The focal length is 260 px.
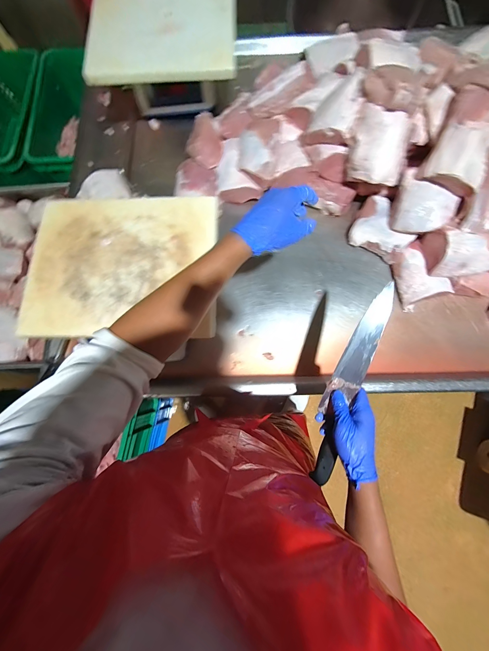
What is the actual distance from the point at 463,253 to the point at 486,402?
1219 mm

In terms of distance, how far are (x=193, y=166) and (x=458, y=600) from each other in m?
2.300

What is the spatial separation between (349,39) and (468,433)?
1798 millimetres

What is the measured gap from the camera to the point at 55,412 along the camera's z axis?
23.6 centimetres

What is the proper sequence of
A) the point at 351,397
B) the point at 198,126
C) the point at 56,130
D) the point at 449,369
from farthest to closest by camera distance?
the point at 56,130 → the point at 198,126 → the point at 449,369 → the point at 351,397

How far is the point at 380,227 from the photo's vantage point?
0.647 m

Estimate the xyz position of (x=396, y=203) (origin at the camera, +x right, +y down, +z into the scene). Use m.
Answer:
(0.375, -0.301, 0.642)

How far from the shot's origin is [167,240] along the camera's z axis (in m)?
0.540

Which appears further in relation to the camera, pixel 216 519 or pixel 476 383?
pixel 476 383

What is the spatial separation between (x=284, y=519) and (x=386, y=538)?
253mm

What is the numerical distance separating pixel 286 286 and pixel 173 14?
75.9 centimetres

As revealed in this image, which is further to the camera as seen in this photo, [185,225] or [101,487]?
[185,225]

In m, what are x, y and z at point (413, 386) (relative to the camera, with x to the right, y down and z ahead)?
(0.391, 0.142, 0.600)

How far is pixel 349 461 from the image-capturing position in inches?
15.26

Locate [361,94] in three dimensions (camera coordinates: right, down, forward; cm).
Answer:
(26.2, -51.6, 58.0)

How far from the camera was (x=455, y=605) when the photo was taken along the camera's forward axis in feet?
4.348

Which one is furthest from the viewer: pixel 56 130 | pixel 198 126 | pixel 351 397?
pixel 56 130

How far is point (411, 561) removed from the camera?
1329 millimetres

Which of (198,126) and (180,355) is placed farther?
(198,126)

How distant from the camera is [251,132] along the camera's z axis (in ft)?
2.323

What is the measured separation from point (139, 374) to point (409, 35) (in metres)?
1.285

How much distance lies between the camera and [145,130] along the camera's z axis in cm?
83.2

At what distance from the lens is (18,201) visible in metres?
0.974
